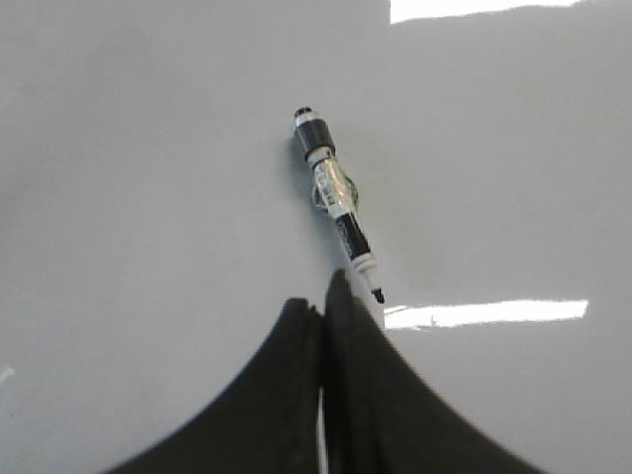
[request] Do you think the spot at (489, 457) or the spot at (36, 142) is closer to the camera? Return JSON.
[reply] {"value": "spot at (489, 457)"}
[request] Estimate how far the spot at (507, 360) lies from the spot at (39, 185) in the physical scene. (in centimeters) Return JSON.
[reply] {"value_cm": 32.9}
[request] How far does the camera sit from the spot at (432, 170), in centimeters? Return JSON.
[reply] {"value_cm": 39.8}
[request] What's the depth to the spot at (39, 185), in centimeters? Return JSON.
[reply] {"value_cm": 40.9}
[request] At what distance from the camera does the spot at (526, 433) appear, in centimeters? Return JSON.
[reply] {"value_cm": 35.8}
